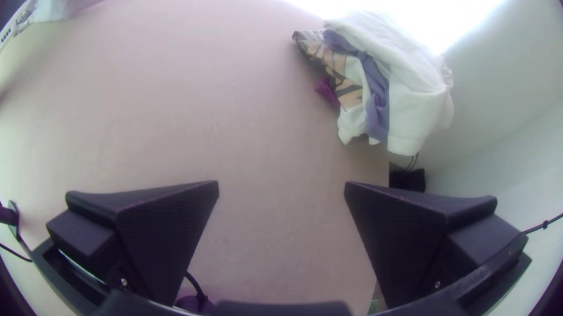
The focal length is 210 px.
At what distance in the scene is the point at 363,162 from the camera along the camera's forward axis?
0.330m

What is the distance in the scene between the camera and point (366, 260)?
27.3 cm

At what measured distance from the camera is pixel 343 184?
0.302 meters

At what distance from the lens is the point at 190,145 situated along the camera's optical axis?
239mm

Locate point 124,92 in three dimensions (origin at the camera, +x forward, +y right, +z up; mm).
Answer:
(220, -230, 87)

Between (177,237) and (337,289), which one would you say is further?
(337,289)

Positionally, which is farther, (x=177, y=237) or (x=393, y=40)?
(x=393, y=40)

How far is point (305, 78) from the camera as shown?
345mm

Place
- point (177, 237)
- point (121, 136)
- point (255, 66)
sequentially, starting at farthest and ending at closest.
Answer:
point (255, 66) > point (121, 136) > point (177, 237)

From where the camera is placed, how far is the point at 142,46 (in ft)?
0.817

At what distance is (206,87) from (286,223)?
220 millimetres

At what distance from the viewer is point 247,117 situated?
0.280 metres

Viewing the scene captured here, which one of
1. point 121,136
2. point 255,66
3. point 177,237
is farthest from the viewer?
point 255,66

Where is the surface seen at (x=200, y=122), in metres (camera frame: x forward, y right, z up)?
(0.254, -0.107, 0.046)

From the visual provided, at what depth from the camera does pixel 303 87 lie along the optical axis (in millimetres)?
337

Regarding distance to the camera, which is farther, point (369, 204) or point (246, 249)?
point (246, 249)

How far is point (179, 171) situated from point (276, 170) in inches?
4.92

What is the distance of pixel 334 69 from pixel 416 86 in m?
0.142

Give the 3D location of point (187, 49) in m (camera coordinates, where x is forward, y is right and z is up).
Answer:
(0.280, -0.159, 0.178)

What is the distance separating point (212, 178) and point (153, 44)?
25.5 cm

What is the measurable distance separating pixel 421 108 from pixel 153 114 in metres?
0.358

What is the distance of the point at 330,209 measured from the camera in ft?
0.922

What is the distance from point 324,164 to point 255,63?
0.662ft
